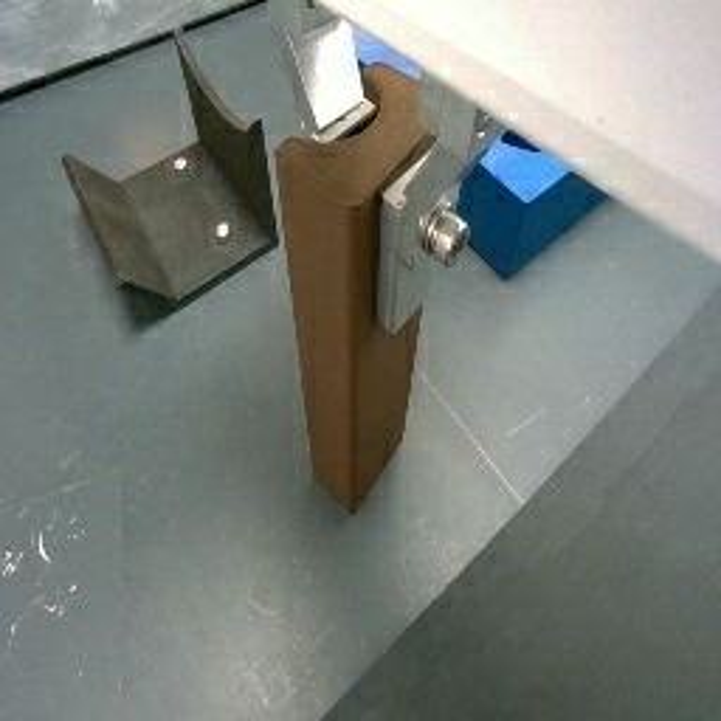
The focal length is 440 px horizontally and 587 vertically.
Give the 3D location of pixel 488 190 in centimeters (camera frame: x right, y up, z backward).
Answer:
(8.8, 8.3, -28.3)

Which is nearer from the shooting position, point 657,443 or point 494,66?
point 494,66

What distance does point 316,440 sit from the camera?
0.21 m

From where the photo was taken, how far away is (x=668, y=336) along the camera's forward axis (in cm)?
27.8

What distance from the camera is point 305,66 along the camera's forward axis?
12.7cm

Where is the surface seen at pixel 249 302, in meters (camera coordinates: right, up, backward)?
(-0.069, 0.029, -0.295)

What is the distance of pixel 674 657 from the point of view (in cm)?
12.8

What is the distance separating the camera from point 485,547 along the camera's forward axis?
0.21 metres

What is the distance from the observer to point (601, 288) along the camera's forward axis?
29.8 centimetres

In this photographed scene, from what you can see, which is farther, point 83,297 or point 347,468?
point 83,297

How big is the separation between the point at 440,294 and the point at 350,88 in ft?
0.57

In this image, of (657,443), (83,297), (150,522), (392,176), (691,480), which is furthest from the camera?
(83,297)

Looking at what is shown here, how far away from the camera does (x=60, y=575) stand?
0.21 meters

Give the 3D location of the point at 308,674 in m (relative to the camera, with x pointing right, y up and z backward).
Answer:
(-0.019, -0.104, -0.193)

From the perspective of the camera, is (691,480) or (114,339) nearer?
(691,480)

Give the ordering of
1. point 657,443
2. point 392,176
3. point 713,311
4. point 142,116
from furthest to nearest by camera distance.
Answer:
point 142,116
point 713,311
point 657,443
point 392,176

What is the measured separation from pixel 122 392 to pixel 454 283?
8.61 inches

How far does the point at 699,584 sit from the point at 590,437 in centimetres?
9.6

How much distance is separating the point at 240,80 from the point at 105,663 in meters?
0.39

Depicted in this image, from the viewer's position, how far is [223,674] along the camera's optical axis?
0.19 m

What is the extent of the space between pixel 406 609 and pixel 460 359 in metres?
0.12

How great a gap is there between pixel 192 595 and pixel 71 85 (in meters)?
0.41

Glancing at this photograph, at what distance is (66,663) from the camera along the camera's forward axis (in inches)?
7.73
